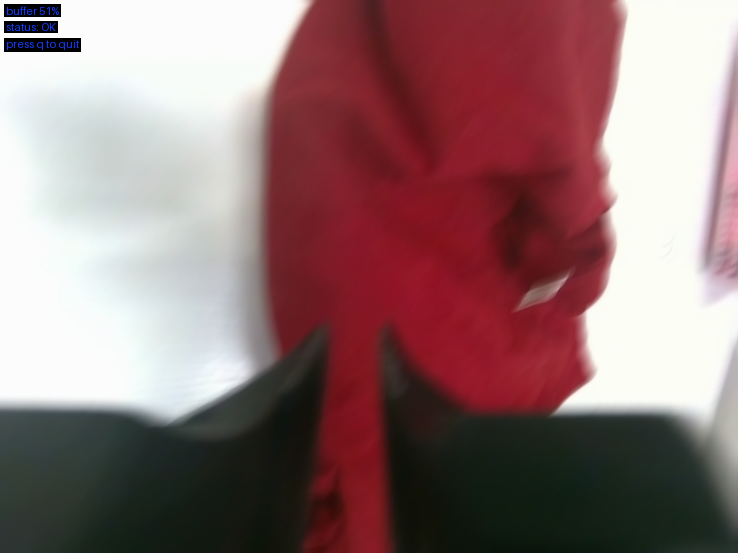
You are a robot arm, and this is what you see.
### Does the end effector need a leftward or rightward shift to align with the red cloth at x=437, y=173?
From what I can see, right.

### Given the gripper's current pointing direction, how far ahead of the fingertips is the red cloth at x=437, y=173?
7.8 centimetres ahead.

